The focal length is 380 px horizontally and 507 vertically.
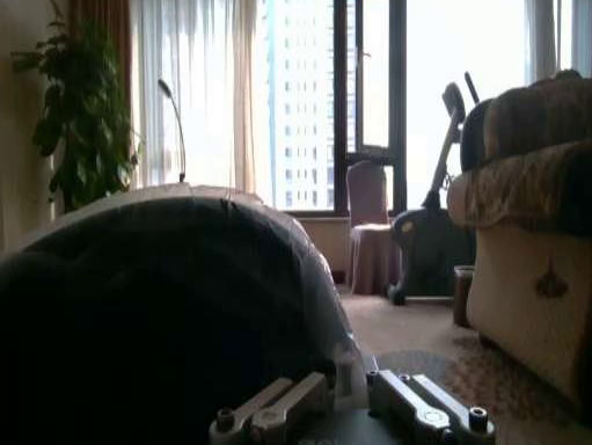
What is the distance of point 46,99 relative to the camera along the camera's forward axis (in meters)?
3.004

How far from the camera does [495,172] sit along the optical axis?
1.410 metres

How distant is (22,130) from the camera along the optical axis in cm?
292.0

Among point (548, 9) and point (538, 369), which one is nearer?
point (538, 369)

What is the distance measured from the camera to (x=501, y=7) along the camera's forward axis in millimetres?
3700

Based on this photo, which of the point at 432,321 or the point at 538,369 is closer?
the point at 538,369

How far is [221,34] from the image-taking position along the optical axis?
3651 mm

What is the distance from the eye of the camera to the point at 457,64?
372.3 cm

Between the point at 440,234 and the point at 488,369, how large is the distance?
1353 mm

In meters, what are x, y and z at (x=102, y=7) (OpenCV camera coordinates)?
(-1.752, -1.461, 3.583)

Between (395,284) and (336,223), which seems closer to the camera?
(395,284)

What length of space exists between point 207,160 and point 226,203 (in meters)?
3.480

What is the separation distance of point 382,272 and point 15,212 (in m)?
2.769

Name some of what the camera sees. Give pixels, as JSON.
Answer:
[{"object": "trash bin", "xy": [119, 341]}]

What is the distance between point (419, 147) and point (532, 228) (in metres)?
2.614

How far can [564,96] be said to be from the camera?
1621 mm

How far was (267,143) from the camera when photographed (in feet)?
12.266

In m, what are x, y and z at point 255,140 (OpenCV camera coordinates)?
(-0.374, -0.571, 3.593)
